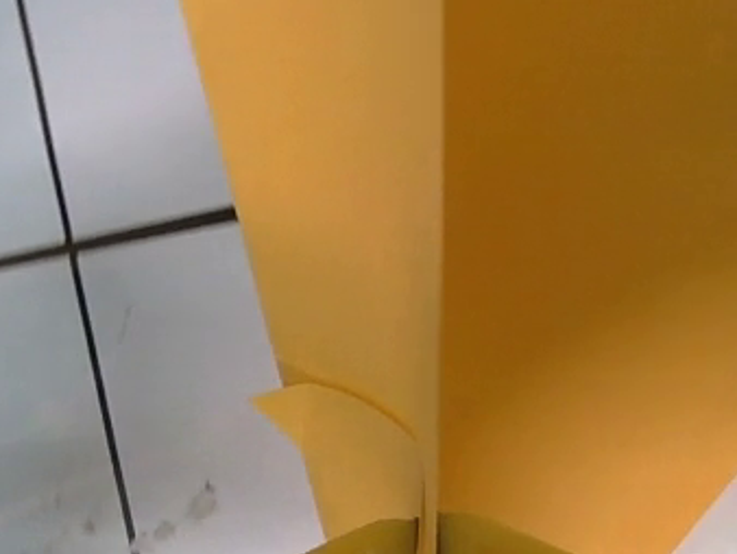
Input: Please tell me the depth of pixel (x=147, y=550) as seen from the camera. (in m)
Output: 0.243
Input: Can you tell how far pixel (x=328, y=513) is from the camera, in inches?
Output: 7.7
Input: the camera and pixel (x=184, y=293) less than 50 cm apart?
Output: Yes.
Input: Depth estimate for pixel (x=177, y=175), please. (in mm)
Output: 206
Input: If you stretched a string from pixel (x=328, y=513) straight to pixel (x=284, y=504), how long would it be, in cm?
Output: 1.4
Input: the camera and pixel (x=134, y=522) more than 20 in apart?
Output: No.
